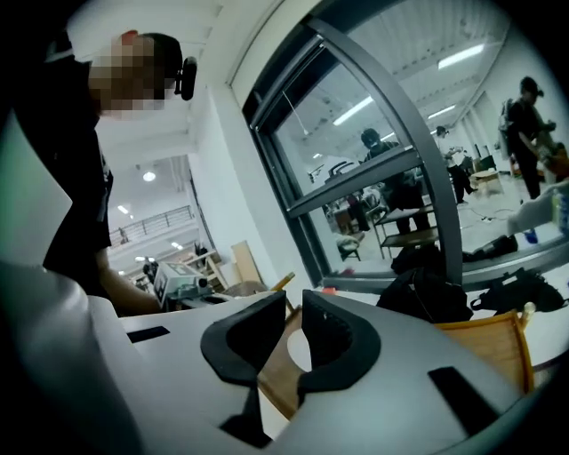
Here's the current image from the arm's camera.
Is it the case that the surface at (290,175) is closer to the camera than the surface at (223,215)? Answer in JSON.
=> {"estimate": true}
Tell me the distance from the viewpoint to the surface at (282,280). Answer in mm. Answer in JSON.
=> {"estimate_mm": 494}
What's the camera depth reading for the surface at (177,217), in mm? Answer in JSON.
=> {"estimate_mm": 4993}
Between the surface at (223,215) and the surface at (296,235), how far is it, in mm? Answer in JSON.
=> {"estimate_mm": 909}
